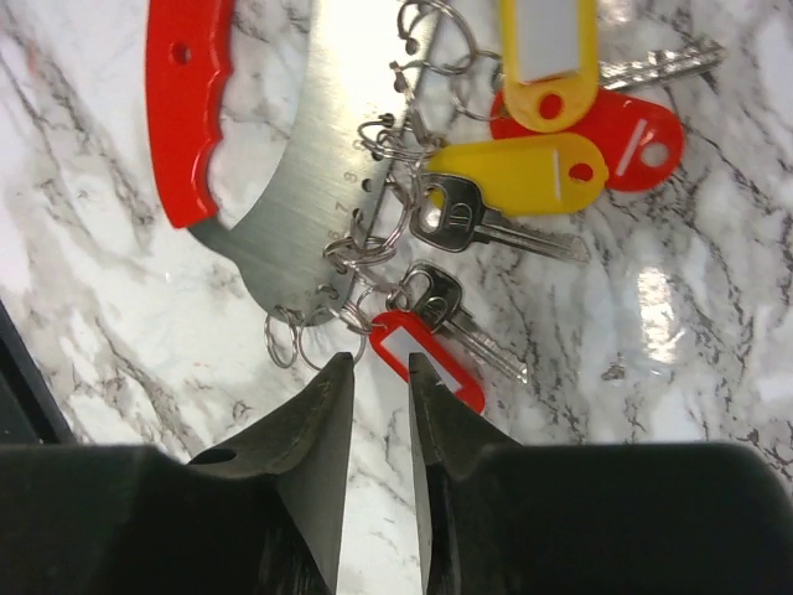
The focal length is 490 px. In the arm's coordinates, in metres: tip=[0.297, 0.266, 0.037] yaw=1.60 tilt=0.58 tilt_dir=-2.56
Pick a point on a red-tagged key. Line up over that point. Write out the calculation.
Red-tagged key: pixel (400, 335)
Spot straight below the gripper: (398, 339)
Gap right in the image ≈ 0.001 m
Gap up in the image ≈ 0.002 m
Image right, in the arm's axes = (cos(yaw), sin(yaw)) = (cos(1.60), sin(1.60)) = (-0.029, 1.000)
Image up, in the arm's axes = (-sin(yaw), cos(yaw)) = (-1.000, -0.029)
Move = gap right × image right + gap up × image up = 0.001 × (-0.029, 1.000) + 0.002 × (-1.000, -0.029) = (-0.002, 0.001) m
New position = tip + move = (0.297, 0.266) + (-0.002, 0.001) = (0.295, 0.267) m
Length of the move = √((-0.002)² + 0.001²) = 0.002 m
Lined up already (within 0.02 m)? 0.002 < 0.02, so yes
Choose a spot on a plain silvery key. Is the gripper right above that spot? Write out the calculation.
Plain silvery key: pixel (466, 222)
Spot straight below the gripper: (398, 339)
Gap right in the image ≈ 0.021 m
Gap up in the image ≈ 0.041 m
Image right, in the arm's axes = (cos(yaw), sin(yaw)) = (cos(1.60), sin(1.60)) = (-0.029, 1.000)
Image up, in the arm's axes = (-sin(yaw), cos(yaw)) = (-1.000, -0.029)
Move = gap right × image right + gap up × image up = 0.021 × (-0.029, 1.000) + 0.041 × (-1.000, -0.029) = (-0.042, 0.020) m
New position = tip + move = (0.297, 0.266) + (-0.042, 0.020) = (0.255, 0.286) m
Length of the move = √((-0.042)² + 0.020²) = 0.047 m
Lined up (within 0.02 m)? 0.047 ≥ 0.02, so no
